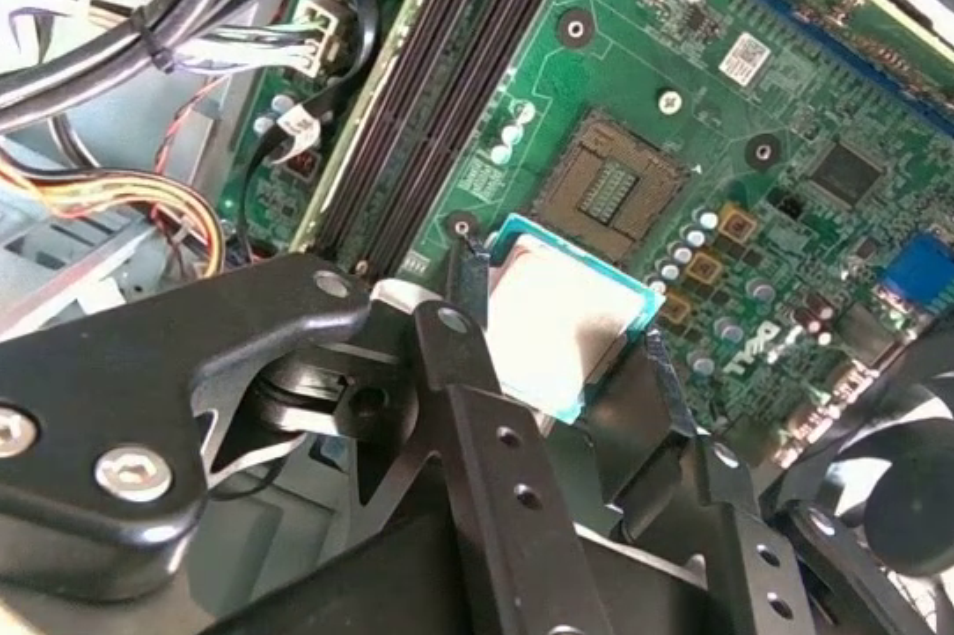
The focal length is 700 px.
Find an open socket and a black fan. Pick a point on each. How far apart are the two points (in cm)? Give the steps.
Open socket: pixel (615, 173), depth ≈ 23.8 cm
Black fan: pixel (940, 488), depth ≈ 18.2 cm
Difference in the image plane ≈ 12.5 cm
Depth difference = 23.8 - 18.2 = 5.6 cm
Distance = √(difference in the image plane² + depth difference²) = √(12.5² + 5.6²) = 13.7 cm
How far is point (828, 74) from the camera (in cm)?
22.1
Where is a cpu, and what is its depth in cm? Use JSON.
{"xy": [562, 329], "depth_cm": 14.8}
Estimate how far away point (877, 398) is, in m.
0.222
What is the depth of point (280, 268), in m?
0.103
